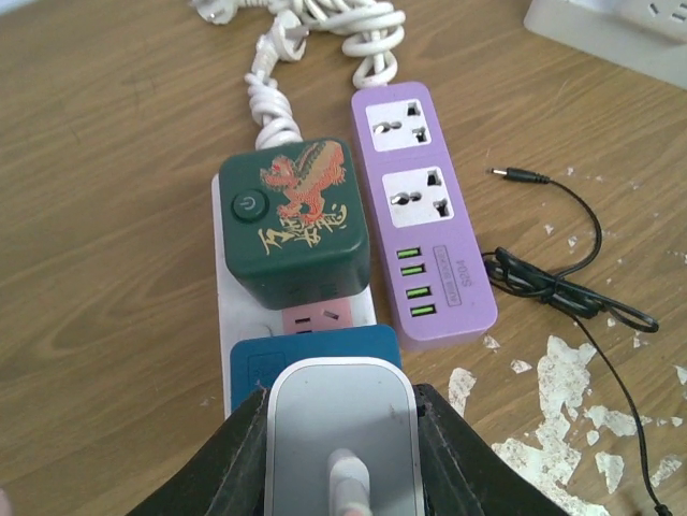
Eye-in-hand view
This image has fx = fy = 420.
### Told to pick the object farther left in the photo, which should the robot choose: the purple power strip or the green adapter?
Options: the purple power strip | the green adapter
the green adapter

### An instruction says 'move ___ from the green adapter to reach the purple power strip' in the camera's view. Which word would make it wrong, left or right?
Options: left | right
left

